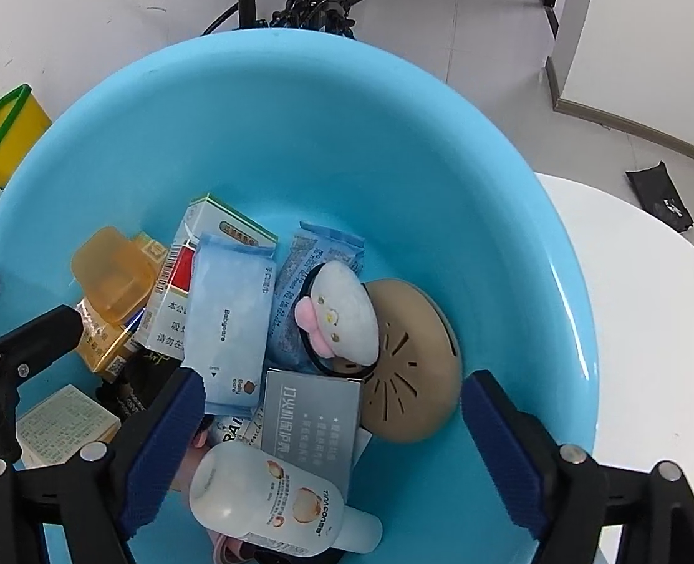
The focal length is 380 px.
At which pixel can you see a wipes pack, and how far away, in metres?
(232, 314), 0.177 metres

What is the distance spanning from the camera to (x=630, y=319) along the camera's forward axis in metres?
0.231

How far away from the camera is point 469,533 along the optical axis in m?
0.107

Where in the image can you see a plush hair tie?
[342, 311]

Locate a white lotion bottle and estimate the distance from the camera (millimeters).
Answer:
(269, 502), 121 millimeters

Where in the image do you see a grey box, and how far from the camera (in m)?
(309, 414), 0.173 m

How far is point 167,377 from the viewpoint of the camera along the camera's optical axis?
7.02 inches

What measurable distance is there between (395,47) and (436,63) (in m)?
0.217

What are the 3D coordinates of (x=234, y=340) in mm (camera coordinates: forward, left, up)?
(177, 54, -28)

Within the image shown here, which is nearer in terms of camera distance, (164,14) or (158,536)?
(158,536)

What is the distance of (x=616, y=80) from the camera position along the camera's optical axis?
0.997 meters

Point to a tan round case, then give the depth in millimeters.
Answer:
(412, 370), 160 millimeters

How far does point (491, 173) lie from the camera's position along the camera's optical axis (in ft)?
0.358

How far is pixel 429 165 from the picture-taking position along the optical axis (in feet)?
0.417

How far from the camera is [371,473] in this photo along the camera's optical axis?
0.181 metres

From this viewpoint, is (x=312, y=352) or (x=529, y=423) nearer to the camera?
(x=529, y=423)

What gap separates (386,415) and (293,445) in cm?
4.7

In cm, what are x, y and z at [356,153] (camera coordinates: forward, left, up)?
(15.5, -0.4, 5.4)

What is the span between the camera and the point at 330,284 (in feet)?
0.533

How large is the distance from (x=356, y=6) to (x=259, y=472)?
2.172 meters

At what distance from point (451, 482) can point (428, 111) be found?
140 millimetres

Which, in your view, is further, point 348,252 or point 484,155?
point 348,252
